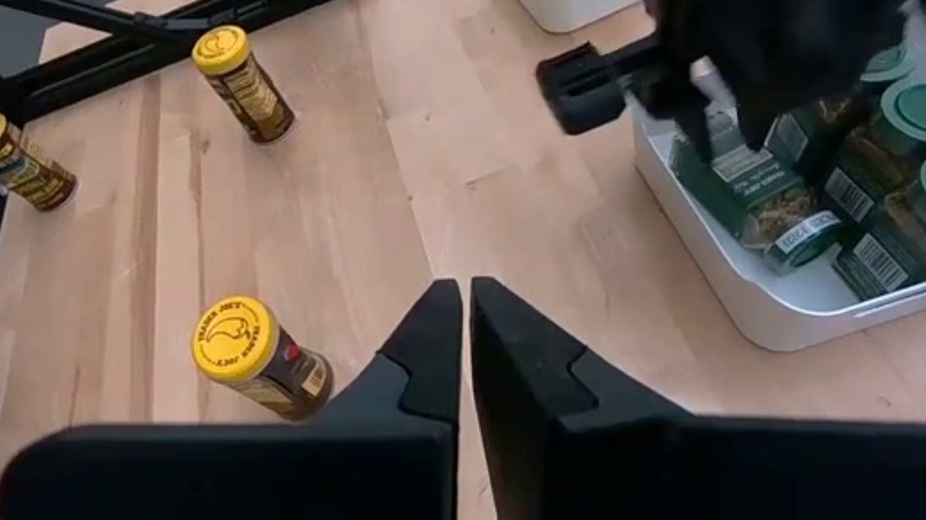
Query: Is the yellow lid located at (235, 332) more than 3 centimeters wide, edge to edge?
Result: Yes
Query: Give the 3D distance separating the yellow lid located at (235, 332) and the white tray located at (786, 312). [centimeters]
Result: 29.8 centimeters
Query: depth from camera for the green-lidded spice jar located at (916, 243)
[centimeters]
Result: 27.6 centimeters
Query: Tell me the distance from the viewpoint to the yellow lid located at (235, 332). [centimeters]
Result: 32.7 centimeters
